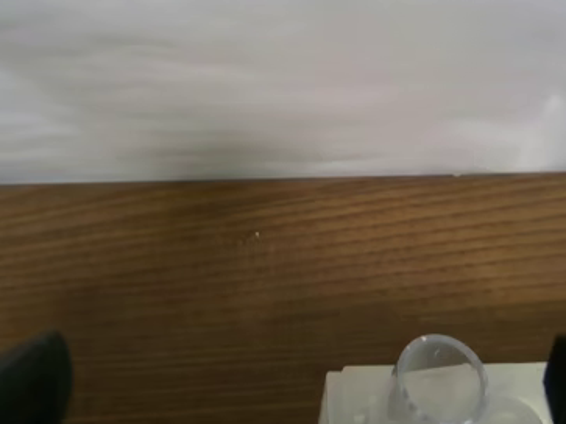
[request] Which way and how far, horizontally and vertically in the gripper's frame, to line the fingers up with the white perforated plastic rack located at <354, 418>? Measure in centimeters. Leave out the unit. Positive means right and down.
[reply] [1.1, 3.6]
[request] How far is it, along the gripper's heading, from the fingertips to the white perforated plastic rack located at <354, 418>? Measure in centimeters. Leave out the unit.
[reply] 1.7
